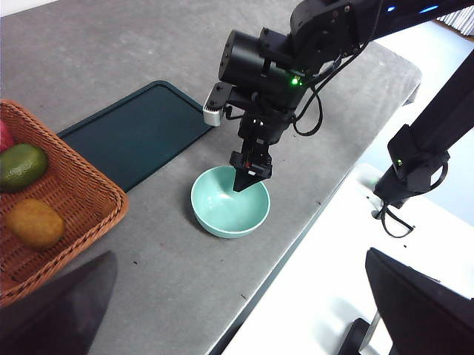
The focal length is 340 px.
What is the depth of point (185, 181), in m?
0.572
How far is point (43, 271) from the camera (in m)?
0.386
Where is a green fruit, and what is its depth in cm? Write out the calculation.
Position in the image: (21, 166)
Edge pixels: (24, 143), (24, 188)
Span in the image = 188 - 143 = 45 px
Real span ≈ 6.4 cm
Depth = focal length * real span / span in the image = 340 * 6.4 / 45 = 48.4 cm
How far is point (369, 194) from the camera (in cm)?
62.9
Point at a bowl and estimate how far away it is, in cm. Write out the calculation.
Position in the image: (223, 214)
Edge pixels: (192, 185), (263, 222)
Span in the image = sqrt((263 - 192)^2 + (222 - 185)^2) = 80 px
Real span ≈ 12.1 cm
Depth = focal length * real span / span in the image = 340 * 12.1 / 80 = 51.4 cm
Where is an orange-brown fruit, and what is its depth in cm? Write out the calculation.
Position in the image: (33, 222)
Edge pixels: (15, 204), (56, 243)
Span in the image = sqrt((56 - 15)^2 + (243 - 204)^2) = 57 px
Real span ≈ 7.0 cm
Depth = focal length * real span / span in the image = 340 * 7.0 / 57 = 41.8 cm
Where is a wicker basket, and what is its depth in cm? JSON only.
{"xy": [82, 192], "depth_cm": 49.2}
